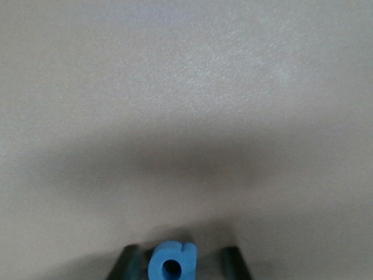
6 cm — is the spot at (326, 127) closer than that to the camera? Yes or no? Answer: No
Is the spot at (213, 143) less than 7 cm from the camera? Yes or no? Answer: No
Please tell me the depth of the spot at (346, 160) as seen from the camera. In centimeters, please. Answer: 14.1 cm
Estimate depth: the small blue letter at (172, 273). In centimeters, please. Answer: 14.8 cm
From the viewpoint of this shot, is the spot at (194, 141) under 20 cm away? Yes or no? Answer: Yes
